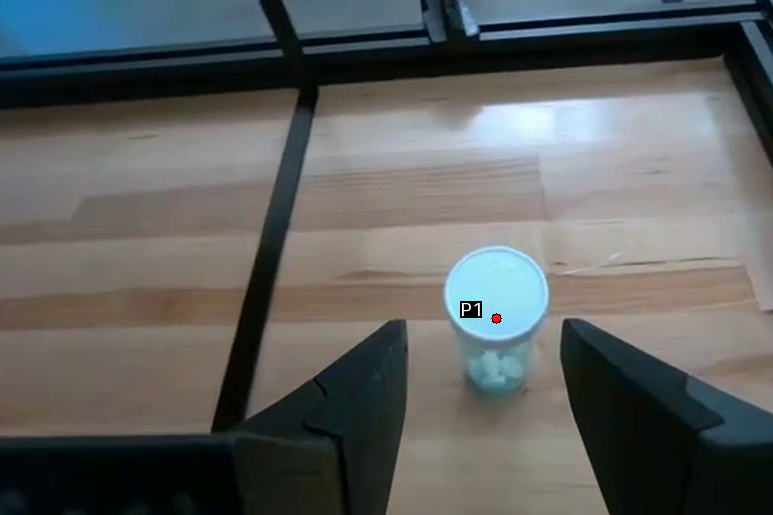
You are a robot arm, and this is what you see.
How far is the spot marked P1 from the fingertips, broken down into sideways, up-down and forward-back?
0.1 centimeters to the right, 0.1 centimeters up and 0.6 centimeters forward
